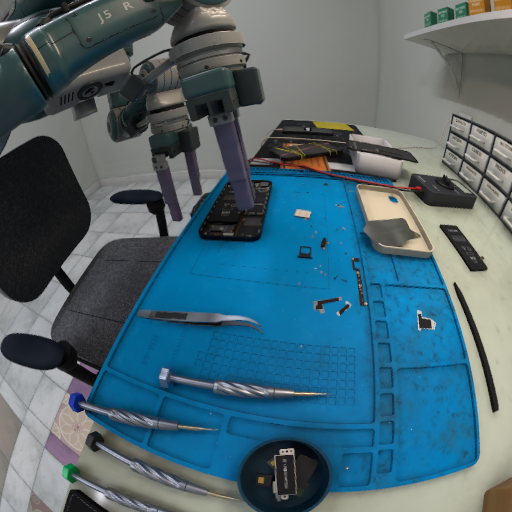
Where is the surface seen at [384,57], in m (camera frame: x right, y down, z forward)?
(0.945, -1.461, 1.061)

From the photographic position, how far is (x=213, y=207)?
30.9 cm

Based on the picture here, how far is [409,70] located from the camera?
2.564 feet

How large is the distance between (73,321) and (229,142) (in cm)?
64.9

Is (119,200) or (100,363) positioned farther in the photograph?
(119,200)

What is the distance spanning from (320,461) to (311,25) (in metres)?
2.149

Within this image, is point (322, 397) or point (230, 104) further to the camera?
point (230, 104)

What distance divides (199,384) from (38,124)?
2.928m

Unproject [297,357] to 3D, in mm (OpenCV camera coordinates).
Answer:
(31, 75, 158)

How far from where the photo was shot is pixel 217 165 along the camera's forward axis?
2.129 m

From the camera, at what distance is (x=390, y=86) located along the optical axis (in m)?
1.095

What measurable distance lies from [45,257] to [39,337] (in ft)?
0.937

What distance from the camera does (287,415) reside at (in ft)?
0.415

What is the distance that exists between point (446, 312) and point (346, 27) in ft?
6.699

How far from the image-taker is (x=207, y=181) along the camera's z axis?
219.0 cm

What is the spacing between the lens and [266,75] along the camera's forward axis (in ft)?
4.798

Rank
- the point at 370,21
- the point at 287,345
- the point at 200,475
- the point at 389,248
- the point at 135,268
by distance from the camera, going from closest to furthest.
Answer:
the point at 200,475, the point at 287,345, the point at 389,248, the point at 135,268, the point at 370,21

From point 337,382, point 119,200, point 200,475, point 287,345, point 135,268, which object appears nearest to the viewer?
point 200,475

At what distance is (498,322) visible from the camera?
0.144m

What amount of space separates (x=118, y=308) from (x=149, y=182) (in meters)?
2.243

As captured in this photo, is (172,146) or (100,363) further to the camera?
(100,363)

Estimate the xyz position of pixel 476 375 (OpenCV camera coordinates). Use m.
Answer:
(0.193, 0.105, 0.116)

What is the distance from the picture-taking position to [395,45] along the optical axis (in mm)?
837
